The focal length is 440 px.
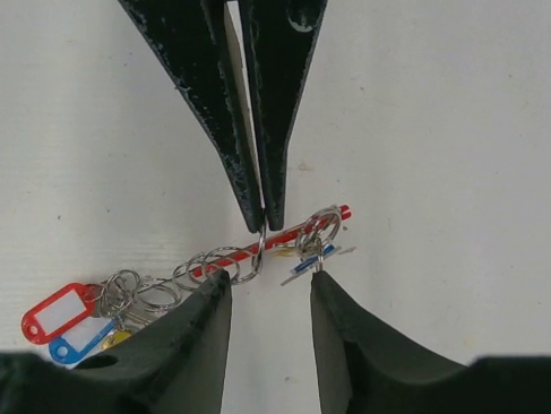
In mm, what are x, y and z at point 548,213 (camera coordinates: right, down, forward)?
(232, 5, 372)

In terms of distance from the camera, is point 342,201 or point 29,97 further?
point 342,201

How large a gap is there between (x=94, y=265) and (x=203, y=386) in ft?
0.685

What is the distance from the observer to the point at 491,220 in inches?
14.00

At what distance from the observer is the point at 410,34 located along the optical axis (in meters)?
0.365

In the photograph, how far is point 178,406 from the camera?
6.5cm

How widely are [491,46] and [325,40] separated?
6.16 inches

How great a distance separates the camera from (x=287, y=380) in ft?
0.949

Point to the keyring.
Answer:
(312,232)

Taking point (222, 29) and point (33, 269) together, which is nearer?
point (222, 29)

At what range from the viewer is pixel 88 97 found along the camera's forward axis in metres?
0.288

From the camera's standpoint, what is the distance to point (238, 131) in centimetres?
12.1

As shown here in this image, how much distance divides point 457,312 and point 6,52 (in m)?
0.361

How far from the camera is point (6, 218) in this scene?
0.858ft

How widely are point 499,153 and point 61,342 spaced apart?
1.171ft

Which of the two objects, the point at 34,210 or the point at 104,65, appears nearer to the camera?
the point at 34,210

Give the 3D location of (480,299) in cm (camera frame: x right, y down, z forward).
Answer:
(16.0, 7.2, 34.0)

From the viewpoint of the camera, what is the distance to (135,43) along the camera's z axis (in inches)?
11.90
